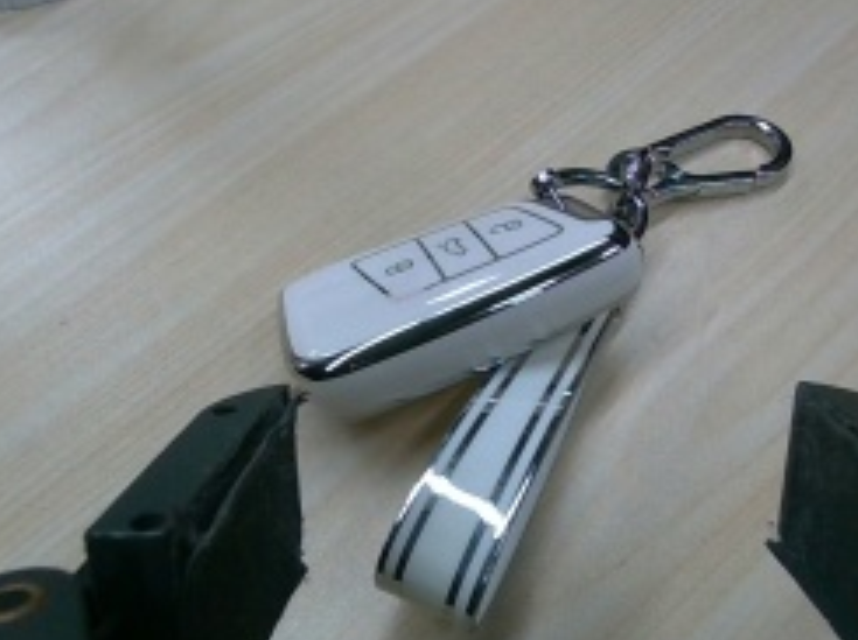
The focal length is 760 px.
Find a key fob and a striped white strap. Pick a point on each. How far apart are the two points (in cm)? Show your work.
Key fob: pixel (407, 316), depth ≈ 13.0 cm
Striped white strap: pixel (471, 505), depth ≈ 11.9 cm
Difference in the image plane ≈ 3.2 cm
Depth difference = 13.0 − 11.9 = 1.1 cm
Distance = √(difference in the image plane² + depth difference²) = √(3.2² + 1.1²) = 3.4 cm
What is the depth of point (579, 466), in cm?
14.3
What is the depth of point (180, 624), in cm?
6.7
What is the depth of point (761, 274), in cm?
16.3
